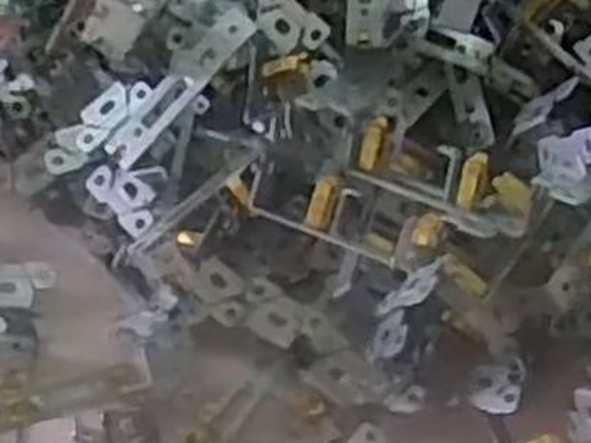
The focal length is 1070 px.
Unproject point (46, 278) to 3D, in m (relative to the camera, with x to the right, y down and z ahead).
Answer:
(-0.093, 0.022, 0.411)

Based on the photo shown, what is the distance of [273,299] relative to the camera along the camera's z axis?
1.299ft

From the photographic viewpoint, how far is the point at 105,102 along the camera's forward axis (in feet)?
1.348

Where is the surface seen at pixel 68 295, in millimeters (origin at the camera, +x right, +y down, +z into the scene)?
(-89, 30, 431)

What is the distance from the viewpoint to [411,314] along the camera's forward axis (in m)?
0.393

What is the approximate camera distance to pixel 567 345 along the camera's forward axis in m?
0.386

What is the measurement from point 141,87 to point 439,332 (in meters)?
0.142

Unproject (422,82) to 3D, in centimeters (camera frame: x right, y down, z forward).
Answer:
(5.2, -5.5, 43.7)

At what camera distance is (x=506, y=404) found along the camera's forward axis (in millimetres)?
364

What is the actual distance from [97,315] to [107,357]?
1.9 centimetres

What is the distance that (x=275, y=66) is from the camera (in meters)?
0.404

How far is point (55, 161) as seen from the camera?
15.97 inches

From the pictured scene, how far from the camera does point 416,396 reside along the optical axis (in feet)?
1.219

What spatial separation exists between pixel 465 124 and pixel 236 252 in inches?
4.11

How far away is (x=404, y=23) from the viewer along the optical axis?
41.4 cm

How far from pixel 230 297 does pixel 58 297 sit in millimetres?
77
